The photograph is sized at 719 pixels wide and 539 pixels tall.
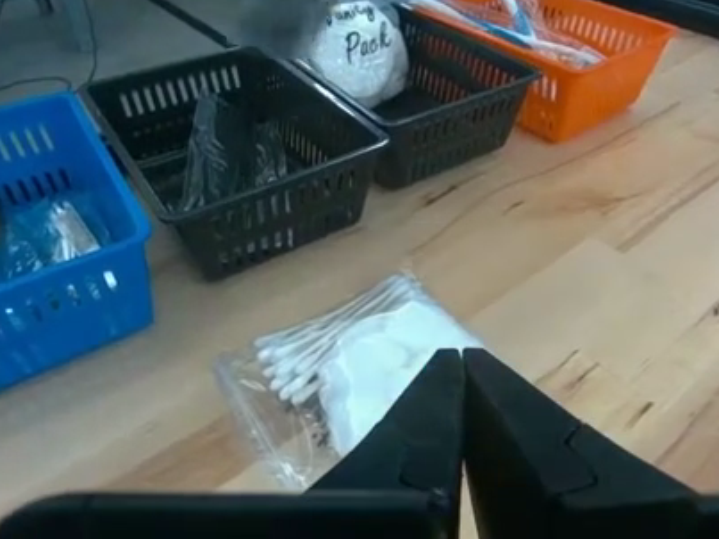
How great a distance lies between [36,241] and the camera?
1.016ft

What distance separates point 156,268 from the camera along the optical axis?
1.013 ft

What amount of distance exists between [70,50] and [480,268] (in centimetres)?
331.8

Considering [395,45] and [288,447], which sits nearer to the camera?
[288,447]

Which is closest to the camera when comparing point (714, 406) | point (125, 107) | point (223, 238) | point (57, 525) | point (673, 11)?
point (57, 525)

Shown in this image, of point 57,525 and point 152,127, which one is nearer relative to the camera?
point 57,525

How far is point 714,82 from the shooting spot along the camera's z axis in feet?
1.42

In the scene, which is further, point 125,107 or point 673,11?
point 673,11

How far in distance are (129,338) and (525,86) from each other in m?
0.25

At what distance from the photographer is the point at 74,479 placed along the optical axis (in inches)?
8.73

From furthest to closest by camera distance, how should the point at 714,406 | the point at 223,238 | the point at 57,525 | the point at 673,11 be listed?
the point at 673,11, the point at 223,238, the point at 714,406, the point at 57,525

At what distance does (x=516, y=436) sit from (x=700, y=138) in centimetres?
38.7

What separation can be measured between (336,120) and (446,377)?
253 millimetres

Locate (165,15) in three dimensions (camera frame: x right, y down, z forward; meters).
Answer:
(-1.083, -1.430, 3.358)

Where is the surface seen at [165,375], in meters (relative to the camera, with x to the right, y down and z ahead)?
(-0.082, 0.045, 0.255)

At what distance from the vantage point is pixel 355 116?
30.2 cm

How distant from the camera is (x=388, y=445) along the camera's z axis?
0.07 m

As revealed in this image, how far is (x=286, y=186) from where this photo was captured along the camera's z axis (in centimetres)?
27.2

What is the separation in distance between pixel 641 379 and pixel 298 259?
174 mm

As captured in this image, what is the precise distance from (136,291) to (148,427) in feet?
0.19

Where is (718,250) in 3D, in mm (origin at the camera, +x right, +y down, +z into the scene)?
(191, -10, 289)

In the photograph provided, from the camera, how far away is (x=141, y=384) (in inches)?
9.96

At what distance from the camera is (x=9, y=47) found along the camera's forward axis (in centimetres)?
309.4
